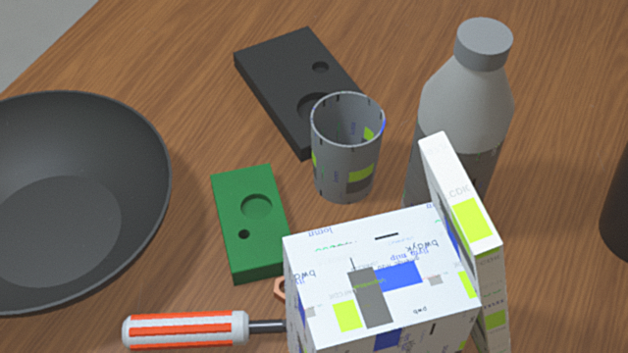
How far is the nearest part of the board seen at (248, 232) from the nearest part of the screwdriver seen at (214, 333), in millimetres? 24
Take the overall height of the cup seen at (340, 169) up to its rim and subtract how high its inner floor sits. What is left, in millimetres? 64
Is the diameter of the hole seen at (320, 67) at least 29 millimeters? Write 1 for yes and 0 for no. 0
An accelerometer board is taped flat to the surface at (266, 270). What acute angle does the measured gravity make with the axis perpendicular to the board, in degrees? 89
